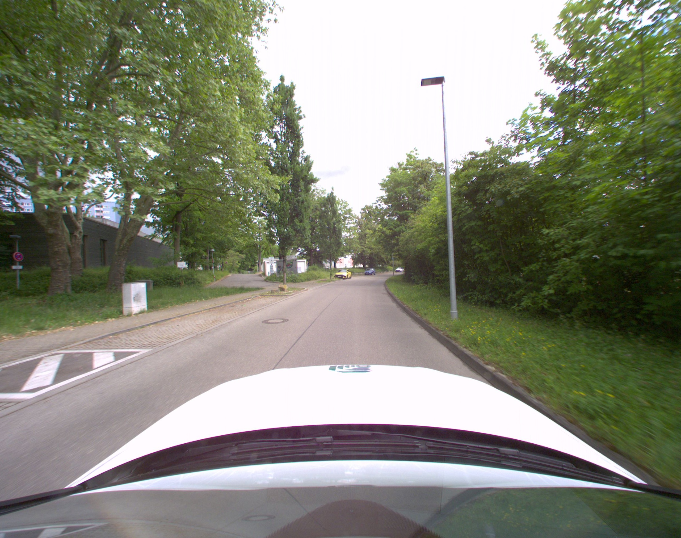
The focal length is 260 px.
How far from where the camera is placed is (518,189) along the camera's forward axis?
5.55 meters

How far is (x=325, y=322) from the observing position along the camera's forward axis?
7476 millimetres

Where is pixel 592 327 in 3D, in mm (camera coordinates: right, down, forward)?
(4824, 1103, 4827)

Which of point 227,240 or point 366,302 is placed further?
point 227,240

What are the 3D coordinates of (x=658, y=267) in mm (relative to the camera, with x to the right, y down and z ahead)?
(4618, -14, 3632)

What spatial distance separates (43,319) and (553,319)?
1371 cm

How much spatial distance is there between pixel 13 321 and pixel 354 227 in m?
57.1

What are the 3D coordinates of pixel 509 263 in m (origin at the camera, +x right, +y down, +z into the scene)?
(5.08, -0.15, 7.62)

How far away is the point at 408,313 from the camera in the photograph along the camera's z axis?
8.64m

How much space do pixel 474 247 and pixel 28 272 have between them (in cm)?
3354

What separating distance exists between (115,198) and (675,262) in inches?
457

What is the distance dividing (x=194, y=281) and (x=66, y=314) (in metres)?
15.3

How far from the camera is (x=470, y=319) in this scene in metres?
5.45

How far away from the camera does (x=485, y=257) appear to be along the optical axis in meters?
7.48

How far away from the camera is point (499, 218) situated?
6.72 m

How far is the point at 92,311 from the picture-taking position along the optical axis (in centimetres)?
914

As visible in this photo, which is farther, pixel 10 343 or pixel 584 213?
pixel 10 343

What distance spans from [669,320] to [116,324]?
12.1 metres

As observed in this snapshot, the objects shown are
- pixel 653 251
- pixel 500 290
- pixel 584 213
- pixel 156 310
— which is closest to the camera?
pixel 653 251

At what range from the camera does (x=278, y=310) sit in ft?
32.4

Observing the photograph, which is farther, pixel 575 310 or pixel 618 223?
pixel 575 310

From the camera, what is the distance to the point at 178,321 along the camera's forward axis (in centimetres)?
800

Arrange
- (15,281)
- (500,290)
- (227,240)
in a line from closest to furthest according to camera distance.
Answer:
1. (500,290)
2. (15,281)
3. (227,240)
